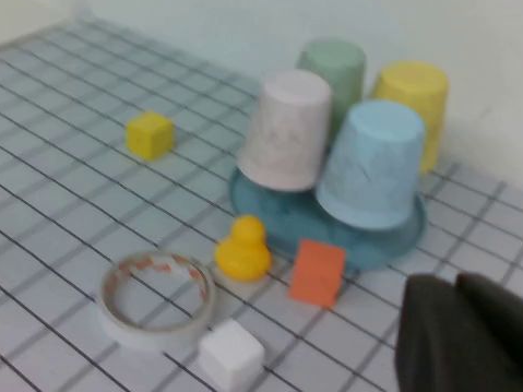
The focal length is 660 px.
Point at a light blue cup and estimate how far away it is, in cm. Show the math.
Location: (367, 187)
Edge pixels: (362, 228), (377, 101)
Size in the image = sqrt((377 - 362)**2 + (228 - 101)**2) = 128 px
Physical size ~ 9.7 cm
Distance from the camera = focal length * physical size / size in the image = 660 * 9.7 / 128 = 50.0 cm
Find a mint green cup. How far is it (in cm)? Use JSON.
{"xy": [331, 58], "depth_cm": 56.0}
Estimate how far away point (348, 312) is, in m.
0.502
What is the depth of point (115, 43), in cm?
85.3
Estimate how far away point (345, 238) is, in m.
0.557
